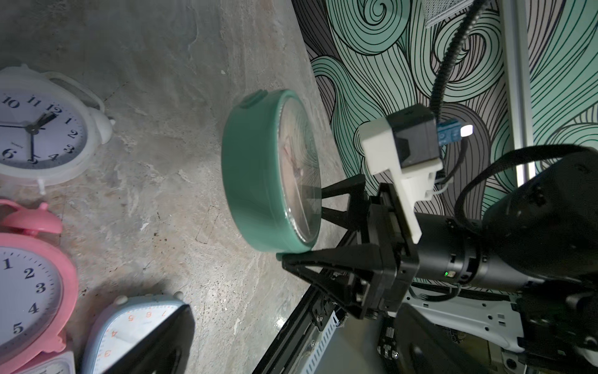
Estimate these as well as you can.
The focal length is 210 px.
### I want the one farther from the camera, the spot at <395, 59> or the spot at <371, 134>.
The spot at <395, 59>

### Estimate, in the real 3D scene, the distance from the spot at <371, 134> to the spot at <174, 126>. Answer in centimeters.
28.7 cm

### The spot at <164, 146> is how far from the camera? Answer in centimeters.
29.3 cm

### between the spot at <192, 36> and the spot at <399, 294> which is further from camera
The spot at <192, 36>

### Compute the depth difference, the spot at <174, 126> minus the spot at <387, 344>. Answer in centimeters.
-36.7 cm

